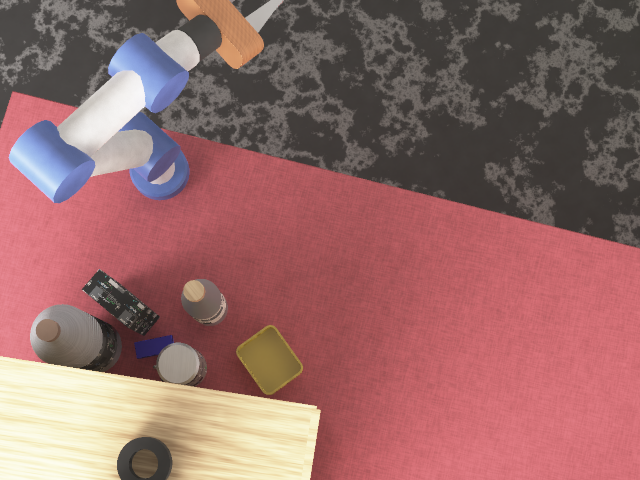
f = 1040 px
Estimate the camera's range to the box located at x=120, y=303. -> 5.1 ft.
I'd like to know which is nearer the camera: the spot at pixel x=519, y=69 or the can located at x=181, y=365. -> The can located at x=181, y=365.
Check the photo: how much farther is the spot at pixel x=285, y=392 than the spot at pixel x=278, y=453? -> 1.8 ft.
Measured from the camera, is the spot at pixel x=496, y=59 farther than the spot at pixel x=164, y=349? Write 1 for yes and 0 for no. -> 1
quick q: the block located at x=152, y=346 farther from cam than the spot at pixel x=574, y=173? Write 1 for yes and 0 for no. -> 0
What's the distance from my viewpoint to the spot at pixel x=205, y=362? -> 5.5 ft.
